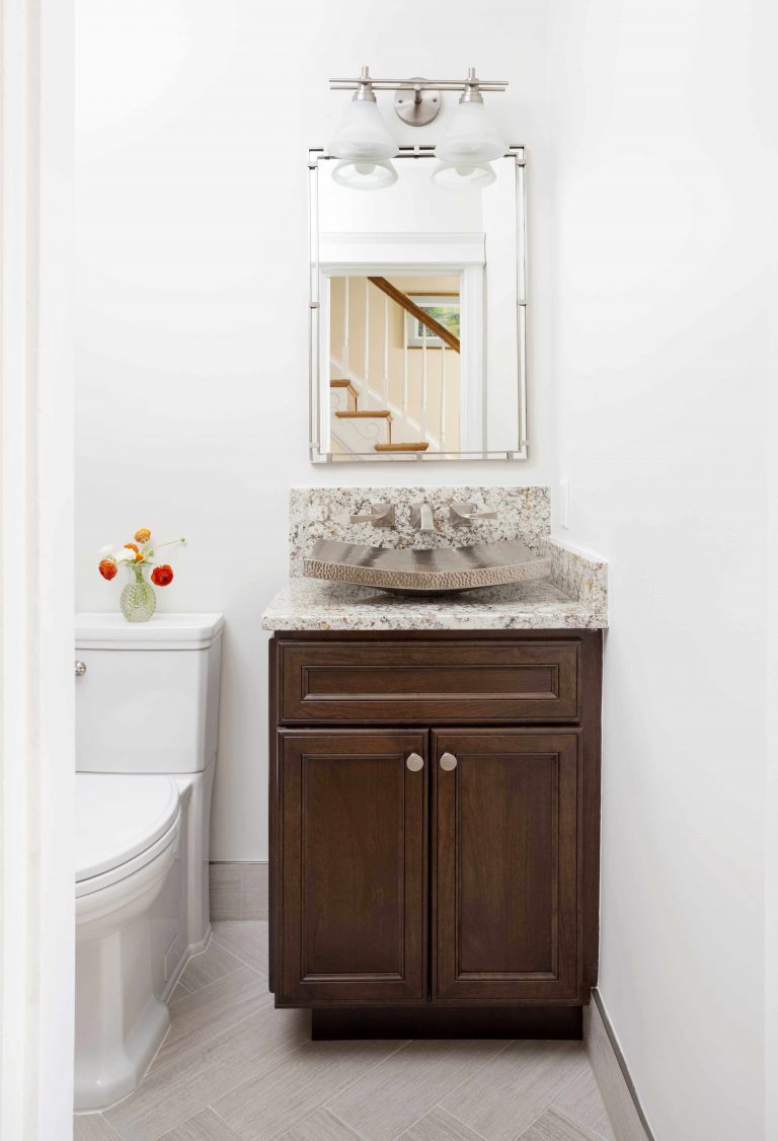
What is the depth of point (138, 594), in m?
2.033
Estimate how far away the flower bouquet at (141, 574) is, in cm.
203.7
